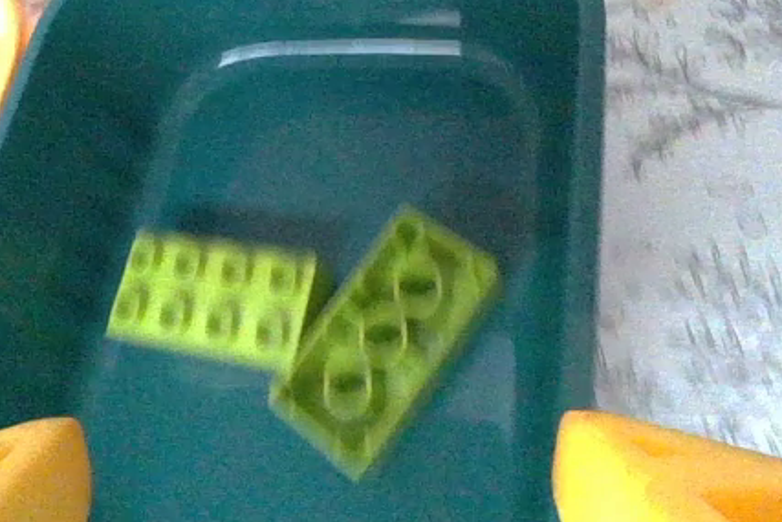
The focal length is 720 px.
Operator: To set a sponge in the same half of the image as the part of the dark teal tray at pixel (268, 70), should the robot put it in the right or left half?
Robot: Left.
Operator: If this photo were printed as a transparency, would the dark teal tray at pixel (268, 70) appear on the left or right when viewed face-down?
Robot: Right.
